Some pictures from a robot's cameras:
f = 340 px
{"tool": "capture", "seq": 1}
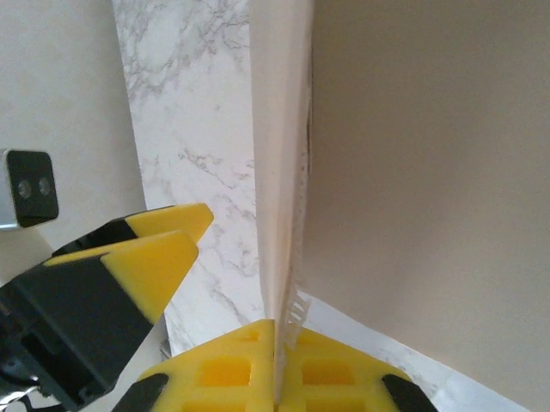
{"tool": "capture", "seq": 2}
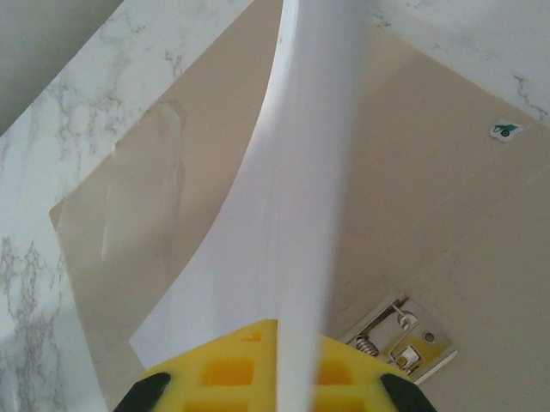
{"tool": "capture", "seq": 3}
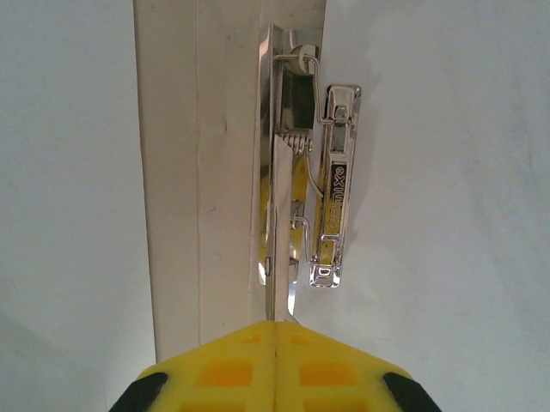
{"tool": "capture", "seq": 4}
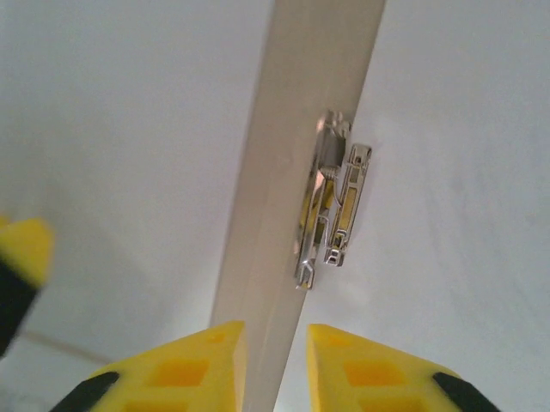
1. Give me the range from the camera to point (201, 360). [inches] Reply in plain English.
The distance between the camera and point (201, 360) comes out to 2.8 inches.
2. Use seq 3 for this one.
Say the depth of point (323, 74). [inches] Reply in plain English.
Relative to the camera, point (323, 74) sits at a depth of 4.0 inches.
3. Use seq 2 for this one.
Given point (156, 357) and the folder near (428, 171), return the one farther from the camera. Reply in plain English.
As for point (156, 357) and the folder near (428, 171), the farther away is point (156, 357).
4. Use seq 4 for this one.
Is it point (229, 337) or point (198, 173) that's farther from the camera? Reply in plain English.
Between point (229, 337) and point (198, 173), the greater distance from the camera belongs to point (198, 173).
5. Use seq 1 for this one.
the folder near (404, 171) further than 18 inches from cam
Nope.
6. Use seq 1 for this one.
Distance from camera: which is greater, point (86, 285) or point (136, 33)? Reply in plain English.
When point (86, 285) and point (136, 33) are compared by camera distance, the farther is point (136, 33).
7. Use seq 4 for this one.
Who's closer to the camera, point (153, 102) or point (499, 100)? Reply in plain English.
Comparing point (153, 102) and point (499, 100), the smaller distance from the camera belongs to point (499, 100).
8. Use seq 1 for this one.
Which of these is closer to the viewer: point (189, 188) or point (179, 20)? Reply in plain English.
Looking at point (189, 188) and point (179, 20), what sits nearer the lens is point (179, 20).
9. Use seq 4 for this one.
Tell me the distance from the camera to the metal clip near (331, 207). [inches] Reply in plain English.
Looking through the camera, the metal clip near (331, 207) is about 7.8 inches away.
